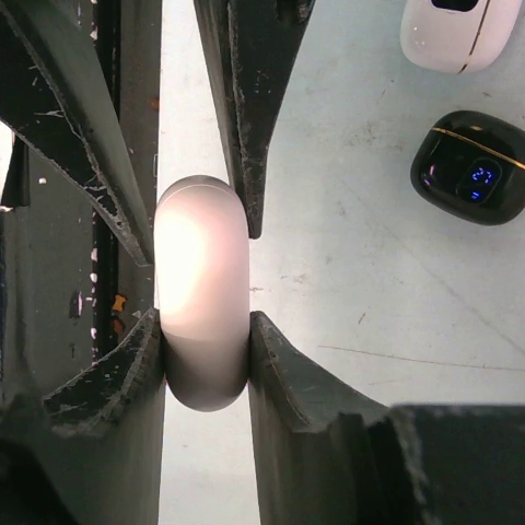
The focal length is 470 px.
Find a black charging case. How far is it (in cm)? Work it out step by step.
Pixel: (480, 159)
Edges: (456, 214), (502, 121)
Apparent size = √((502 - 456)² + (214 - 121)²) = 104 px
Real size ≈ 4.4 cm
Distance = focal length · real size / apparent size = 470 · 4.4 / 104 = 19.9 cm
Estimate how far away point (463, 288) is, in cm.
23.7
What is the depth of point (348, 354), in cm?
25.4
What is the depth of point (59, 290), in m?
0.27
